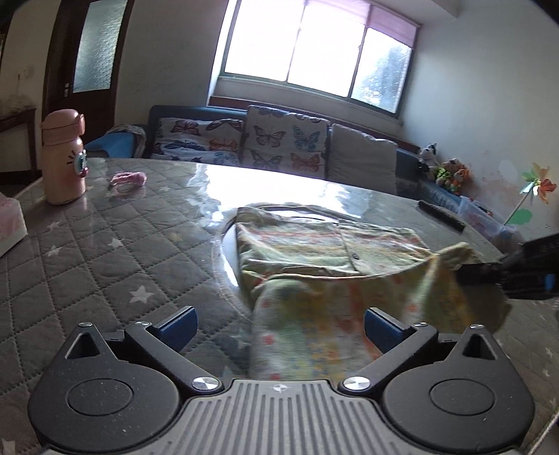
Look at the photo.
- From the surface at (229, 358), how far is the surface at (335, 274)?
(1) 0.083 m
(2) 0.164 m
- 2
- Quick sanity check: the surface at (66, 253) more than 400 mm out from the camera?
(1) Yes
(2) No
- 2
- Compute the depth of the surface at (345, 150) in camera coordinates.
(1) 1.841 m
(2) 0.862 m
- 1
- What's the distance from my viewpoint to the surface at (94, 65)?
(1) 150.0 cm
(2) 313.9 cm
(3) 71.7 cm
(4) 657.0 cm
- 1
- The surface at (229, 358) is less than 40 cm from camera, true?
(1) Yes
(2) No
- 1
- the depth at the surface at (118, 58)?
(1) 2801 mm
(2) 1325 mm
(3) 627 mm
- 2
